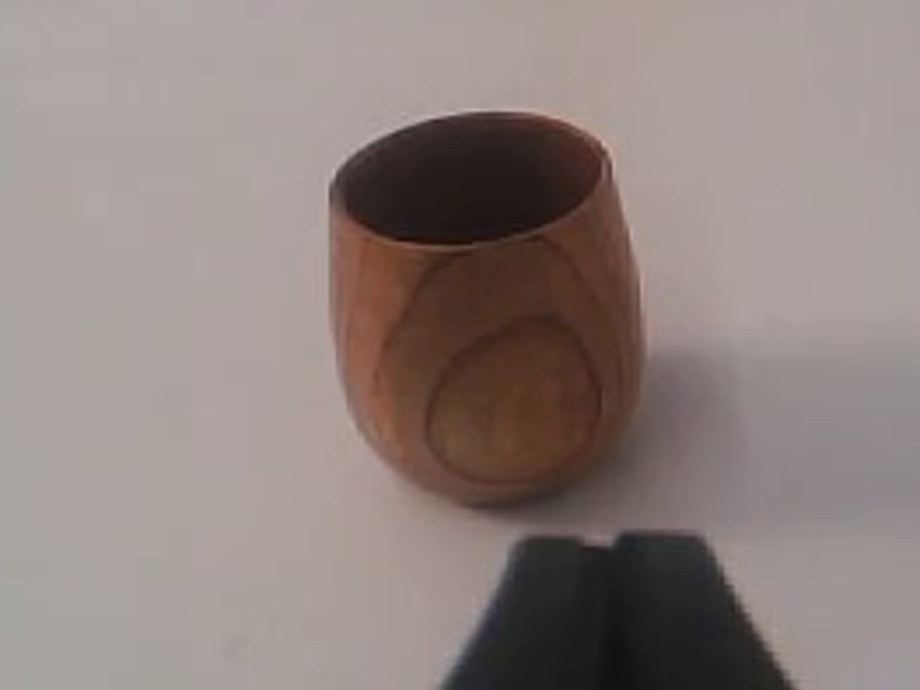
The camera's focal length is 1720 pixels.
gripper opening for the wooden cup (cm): 7.0
